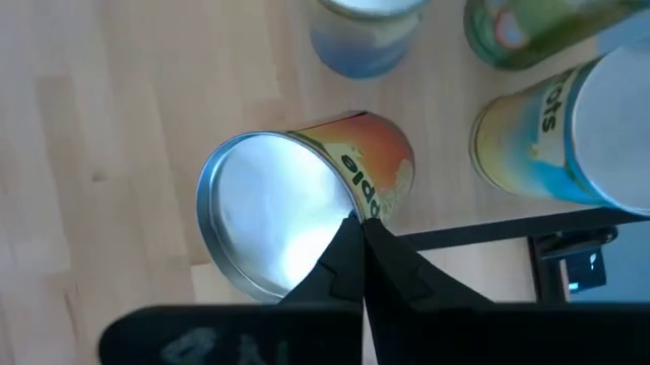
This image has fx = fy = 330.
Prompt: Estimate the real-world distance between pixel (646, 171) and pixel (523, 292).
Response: Estimated: 30.6 cm.

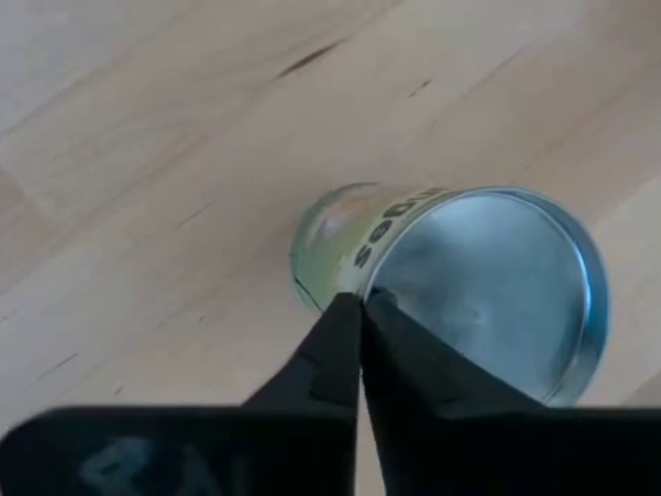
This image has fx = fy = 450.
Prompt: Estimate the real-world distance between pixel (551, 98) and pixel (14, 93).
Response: Estimated: 22.4 cm.

